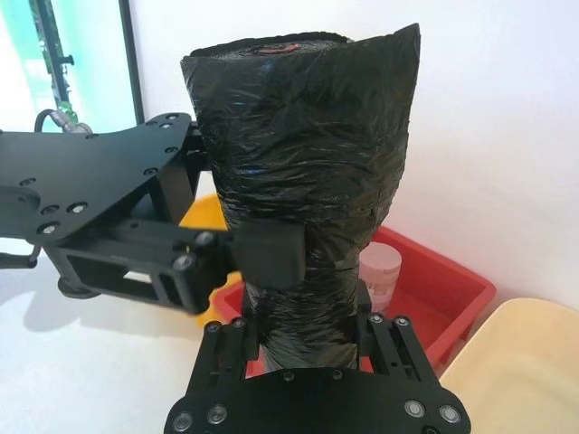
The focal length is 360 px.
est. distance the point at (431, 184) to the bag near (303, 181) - 34.1 cm.
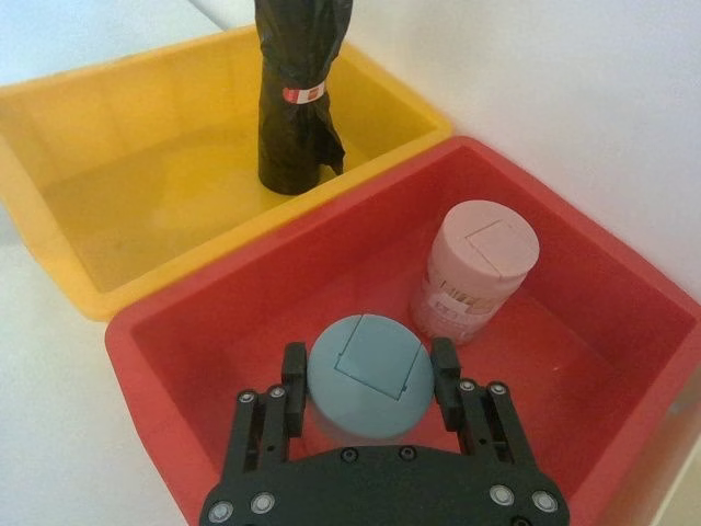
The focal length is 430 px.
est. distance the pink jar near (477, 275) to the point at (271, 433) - 11.6 cm.
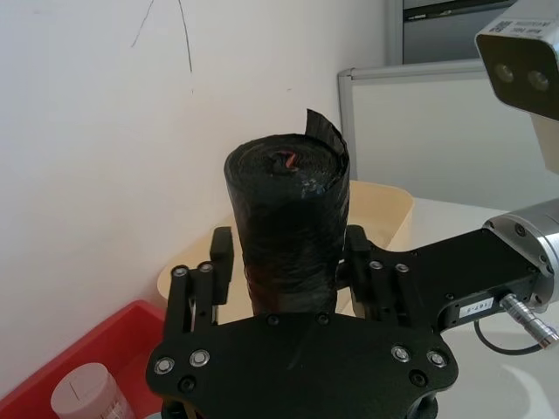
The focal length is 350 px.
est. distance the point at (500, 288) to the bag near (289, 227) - 12.6 cm.
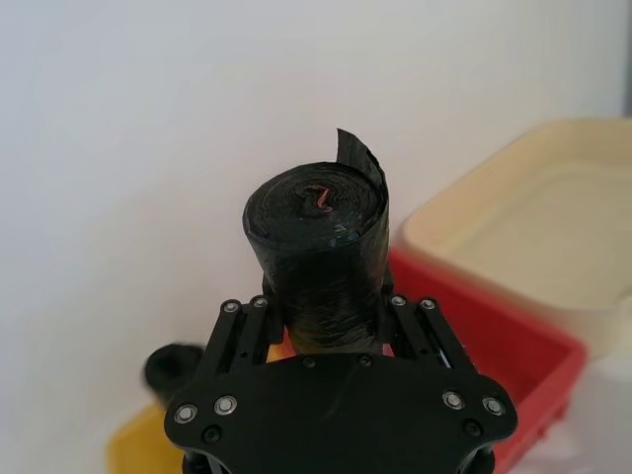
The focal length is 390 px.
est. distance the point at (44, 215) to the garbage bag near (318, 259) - 25.3 cm.
